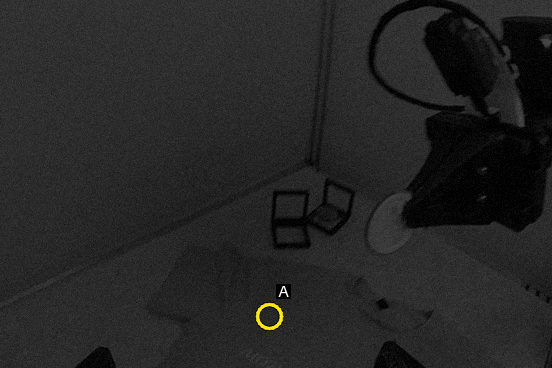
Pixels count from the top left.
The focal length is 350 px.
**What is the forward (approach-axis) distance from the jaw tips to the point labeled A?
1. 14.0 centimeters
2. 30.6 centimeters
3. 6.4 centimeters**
2

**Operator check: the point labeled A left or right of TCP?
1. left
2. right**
2

